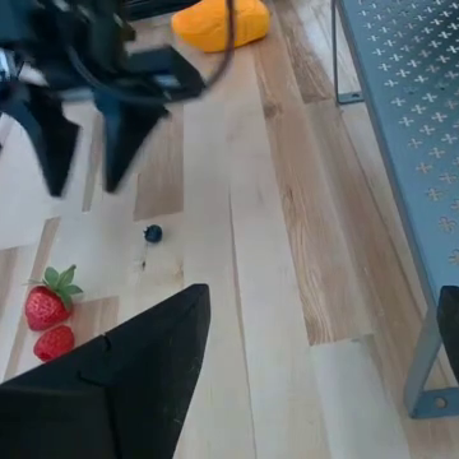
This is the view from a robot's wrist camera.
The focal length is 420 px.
> Nudging the larger strawberry at [49, 304] so it sits further from the image's vertical centre line means moving it which way, right or left?
left
> If I rotate the picture 90 degrees clockwise, is the gripper above or below the larger strawberry at [49, 304]?
below
